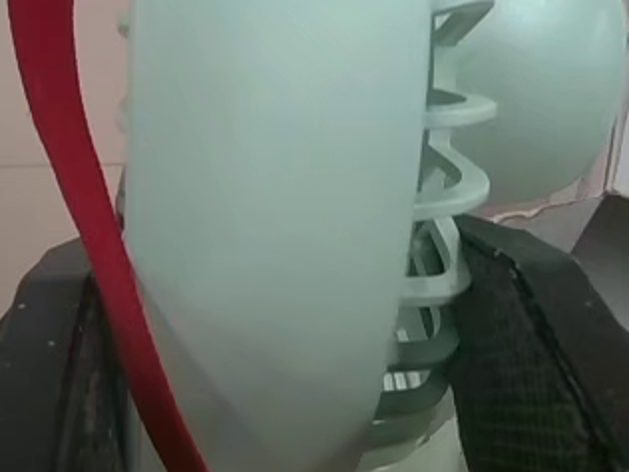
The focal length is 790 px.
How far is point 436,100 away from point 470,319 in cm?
2.3

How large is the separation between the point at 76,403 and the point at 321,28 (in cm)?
3.7

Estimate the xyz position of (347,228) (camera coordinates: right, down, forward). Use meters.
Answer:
(0.003, -0.001, 0.070)

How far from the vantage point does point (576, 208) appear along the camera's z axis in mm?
254

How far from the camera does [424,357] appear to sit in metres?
0.085

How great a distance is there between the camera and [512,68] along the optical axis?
111 millimetres

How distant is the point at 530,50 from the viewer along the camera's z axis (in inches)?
4.37

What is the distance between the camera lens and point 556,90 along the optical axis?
4.46 inches

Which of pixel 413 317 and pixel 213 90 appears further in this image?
pixel 413 317

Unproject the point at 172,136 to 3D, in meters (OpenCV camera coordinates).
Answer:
(-0.012, -0.009, 0.067)

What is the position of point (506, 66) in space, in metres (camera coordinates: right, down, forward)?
(0.026, -0.023, 0.110)

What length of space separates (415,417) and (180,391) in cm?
2.8

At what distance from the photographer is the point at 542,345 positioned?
2.73 inches

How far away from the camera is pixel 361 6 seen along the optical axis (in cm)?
6.8

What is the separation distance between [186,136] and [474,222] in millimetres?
37

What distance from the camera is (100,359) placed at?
6.9 cm

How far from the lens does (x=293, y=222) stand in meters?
0.069
